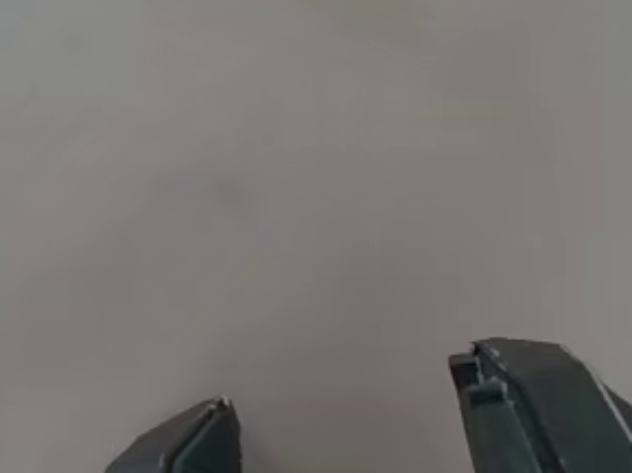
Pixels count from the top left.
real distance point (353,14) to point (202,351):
5.9 cm
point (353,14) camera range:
13.7 cm
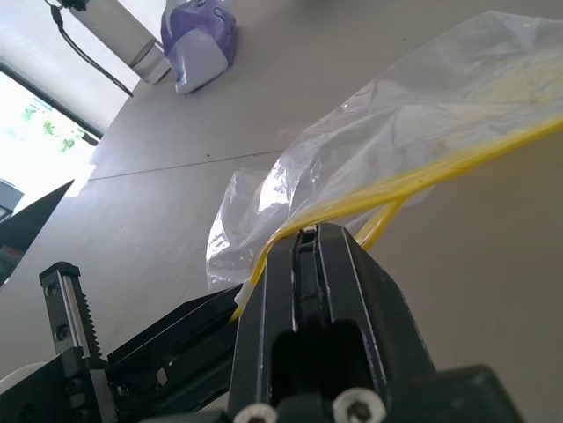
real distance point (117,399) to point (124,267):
22.9 cm
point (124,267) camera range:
33.3 cm
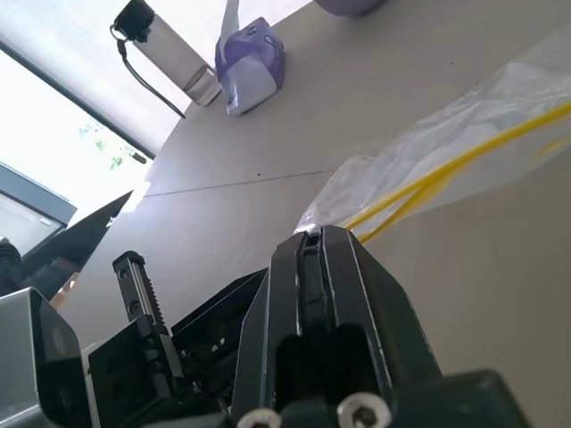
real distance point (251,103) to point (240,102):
1.5 cm
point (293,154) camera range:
37.0 cm
